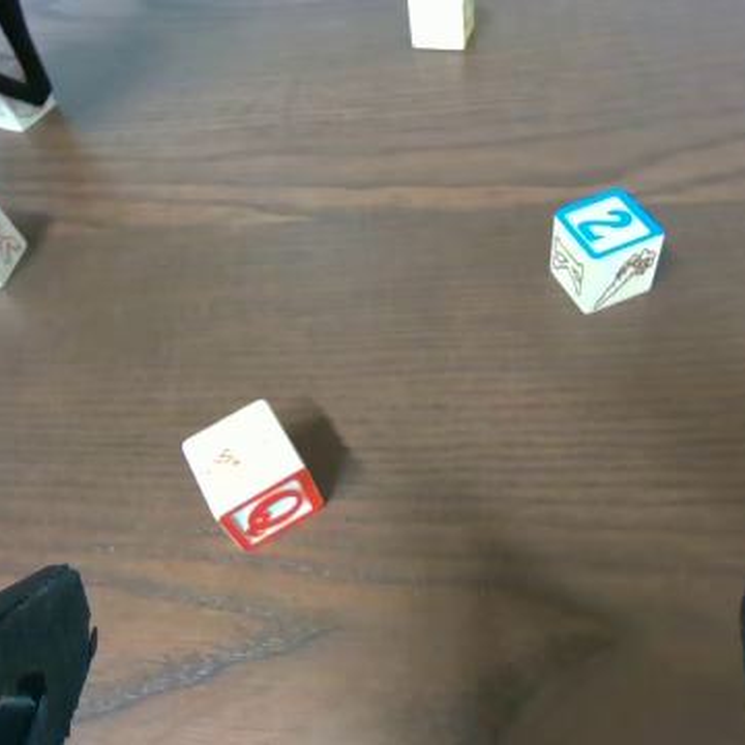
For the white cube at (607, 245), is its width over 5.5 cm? No
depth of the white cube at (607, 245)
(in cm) The white cube at (607, 245) sits about 23.7 cm away.
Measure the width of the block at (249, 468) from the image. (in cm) It's about 3.1 cm across.
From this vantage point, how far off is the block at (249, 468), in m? Roughly 0.205 m from the viewpoint.
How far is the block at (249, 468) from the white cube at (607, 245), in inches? The distance is about 5.7 in.
